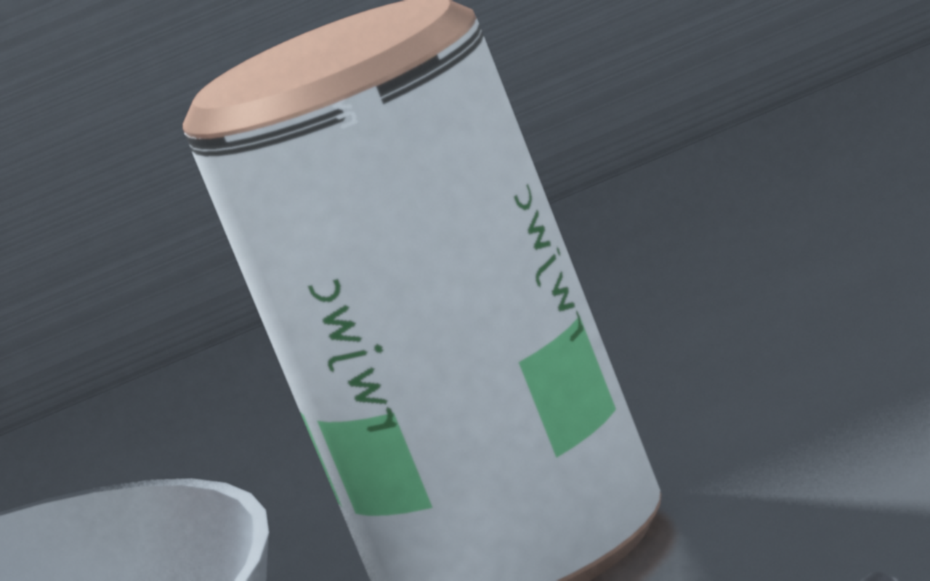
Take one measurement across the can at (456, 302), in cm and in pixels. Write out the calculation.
True size ≈ 6.5 cm
Opposite edges: (283, 370), (570, 259)
Size in pixels = sqrt((570 - 283)^2 + (370 - 259)^2) = 308 px
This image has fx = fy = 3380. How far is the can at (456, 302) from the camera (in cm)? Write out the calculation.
Distance from the camera = focal length * true size / size in pixels = 3380 * 6.5 / 308 = 71.3 cm
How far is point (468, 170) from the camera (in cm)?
69.3
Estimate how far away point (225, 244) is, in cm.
103.2
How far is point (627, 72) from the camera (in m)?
1.043
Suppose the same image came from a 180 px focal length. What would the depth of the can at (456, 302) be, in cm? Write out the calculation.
Distance from the camera = focal length * true size / size in pixels = 180 * 6.5 / 308 = 3.8 cm
